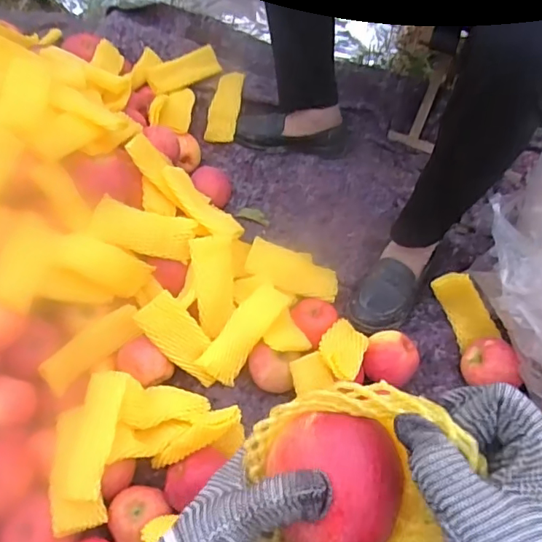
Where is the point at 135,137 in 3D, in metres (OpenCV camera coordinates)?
(-0.213, -0.210, 0.832)

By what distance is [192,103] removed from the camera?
110.2cm

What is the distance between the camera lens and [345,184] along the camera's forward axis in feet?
3.434

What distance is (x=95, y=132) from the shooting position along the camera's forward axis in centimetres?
79.4

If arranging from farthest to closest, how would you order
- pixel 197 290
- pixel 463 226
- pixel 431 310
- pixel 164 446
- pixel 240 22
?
pixel 240 22, pixel 463 226, pixel 431 310, pixel 197 290, pixel 164 446

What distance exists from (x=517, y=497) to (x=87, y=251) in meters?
0.655

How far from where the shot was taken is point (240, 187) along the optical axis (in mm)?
1047

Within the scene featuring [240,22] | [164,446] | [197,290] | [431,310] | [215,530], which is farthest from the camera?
[240,22]

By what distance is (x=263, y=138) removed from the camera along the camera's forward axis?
3.614 ft

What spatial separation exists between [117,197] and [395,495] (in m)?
0.640

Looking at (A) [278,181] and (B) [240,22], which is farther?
(B) [240,22]

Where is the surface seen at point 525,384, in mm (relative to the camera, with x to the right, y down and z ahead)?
(366, 163, 762)

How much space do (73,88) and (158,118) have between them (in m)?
0.183

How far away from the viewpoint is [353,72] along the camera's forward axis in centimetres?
116.4

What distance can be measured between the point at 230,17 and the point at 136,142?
642 mm

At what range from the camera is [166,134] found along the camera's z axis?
3.110ft

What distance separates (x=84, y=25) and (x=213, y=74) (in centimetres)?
41.5

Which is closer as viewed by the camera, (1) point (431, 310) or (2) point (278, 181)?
(1) point (431, 310)

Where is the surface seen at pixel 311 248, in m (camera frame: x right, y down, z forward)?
(0.073, -0.040, 0.952)

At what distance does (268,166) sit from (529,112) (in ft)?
1.823

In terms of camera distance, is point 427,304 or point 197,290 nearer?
point 197,290

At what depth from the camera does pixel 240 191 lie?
103.9cm

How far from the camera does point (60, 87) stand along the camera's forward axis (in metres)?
0.798
